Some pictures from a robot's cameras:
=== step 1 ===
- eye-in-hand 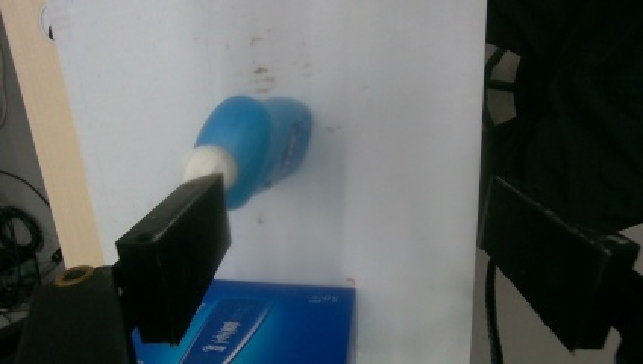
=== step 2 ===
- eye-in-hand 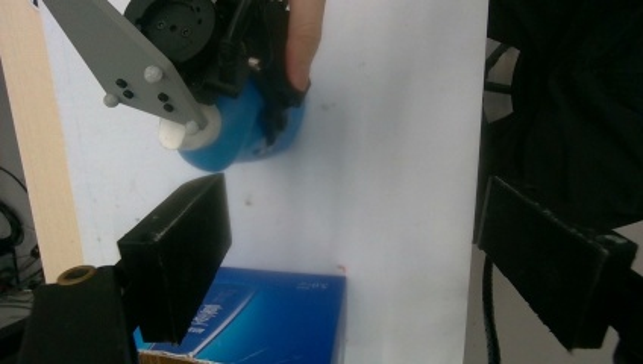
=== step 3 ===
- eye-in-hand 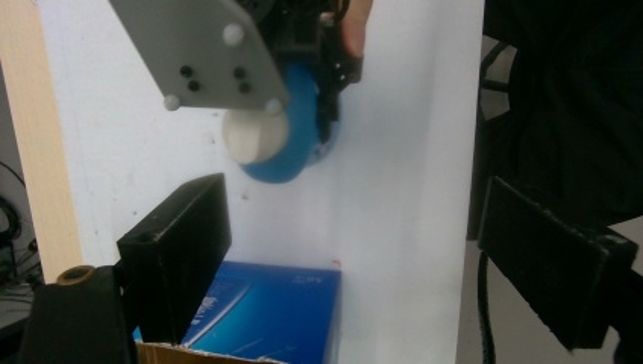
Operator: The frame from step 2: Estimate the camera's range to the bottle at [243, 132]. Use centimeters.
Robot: 21.3 cm
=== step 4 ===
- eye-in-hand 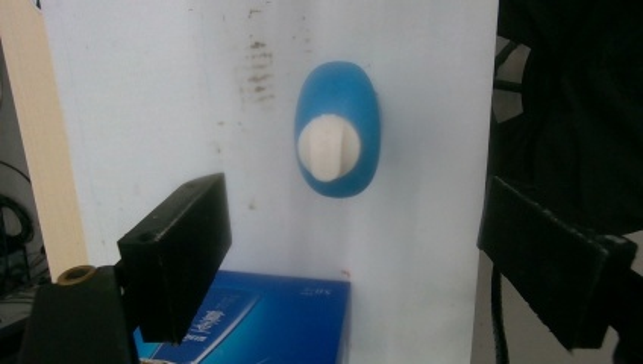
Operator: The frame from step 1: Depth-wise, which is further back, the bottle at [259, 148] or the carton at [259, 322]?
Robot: The carton
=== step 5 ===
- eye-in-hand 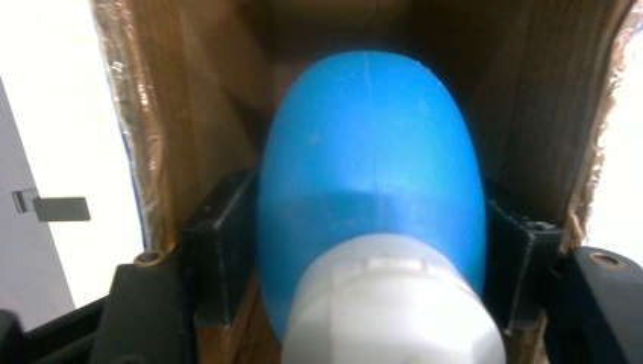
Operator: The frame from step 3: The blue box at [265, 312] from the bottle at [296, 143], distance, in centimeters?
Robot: 20.3 cm
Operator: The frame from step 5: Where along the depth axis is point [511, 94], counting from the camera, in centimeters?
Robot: 9.9 cm
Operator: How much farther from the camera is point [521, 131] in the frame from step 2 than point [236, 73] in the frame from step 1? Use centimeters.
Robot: 8.4 cm
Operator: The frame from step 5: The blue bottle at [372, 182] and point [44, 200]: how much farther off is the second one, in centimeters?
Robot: 20.9 cm
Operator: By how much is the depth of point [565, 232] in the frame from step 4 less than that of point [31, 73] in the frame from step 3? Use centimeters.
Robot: 35.8 cm
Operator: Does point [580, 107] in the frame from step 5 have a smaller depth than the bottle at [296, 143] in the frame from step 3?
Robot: Yes
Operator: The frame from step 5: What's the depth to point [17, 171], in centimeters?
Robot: 28.2 cm
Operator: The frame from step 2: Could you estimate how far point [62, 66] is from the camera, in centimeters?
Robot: 40.0 cm
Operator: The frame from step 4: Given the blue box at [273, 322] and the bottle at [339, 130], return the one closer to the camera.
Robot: The bottle
